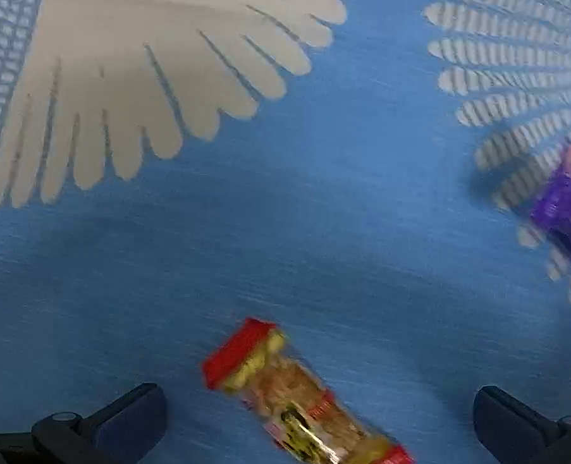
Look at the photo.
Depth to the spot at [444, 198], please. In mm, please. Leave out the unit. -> 156
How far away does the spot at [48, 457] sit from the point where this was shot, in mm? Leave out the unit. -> 81
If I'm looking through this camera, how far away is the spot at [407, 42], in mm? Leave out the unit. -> 161
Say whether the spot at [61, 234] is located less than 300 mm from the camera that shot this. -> yes
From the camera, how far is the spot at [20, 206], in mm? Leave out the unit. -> 146
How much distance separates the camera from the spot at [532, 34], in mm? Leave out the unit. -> 158
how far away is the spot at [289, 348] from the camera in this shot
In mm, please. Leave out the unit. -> 141
